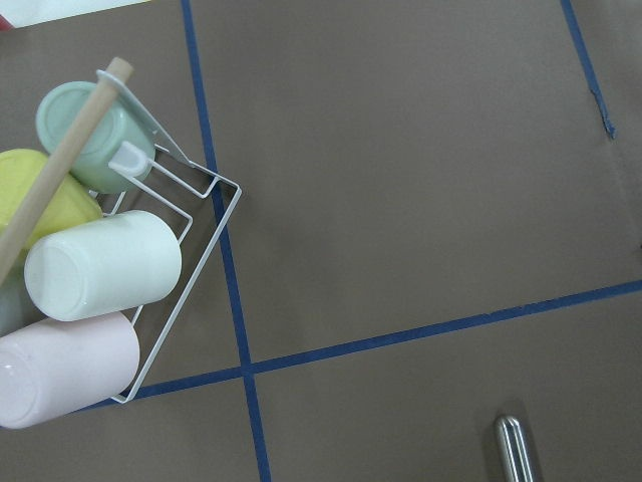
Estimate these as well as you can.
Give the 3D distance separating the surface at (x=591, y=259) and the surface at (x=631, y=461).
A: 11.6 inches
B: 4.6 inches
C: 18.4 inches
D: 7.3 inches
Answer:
D
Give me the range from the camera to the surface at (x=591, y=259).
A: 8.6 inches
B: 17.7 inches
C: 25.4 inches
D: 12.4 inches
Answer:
B
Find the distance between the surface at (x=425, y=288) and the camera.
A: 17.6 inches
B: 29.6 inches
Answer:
A
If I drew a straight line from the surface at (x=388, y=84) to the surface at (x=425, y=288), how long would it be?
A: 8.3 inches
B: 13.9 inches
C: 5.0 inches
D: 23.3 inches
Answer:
A
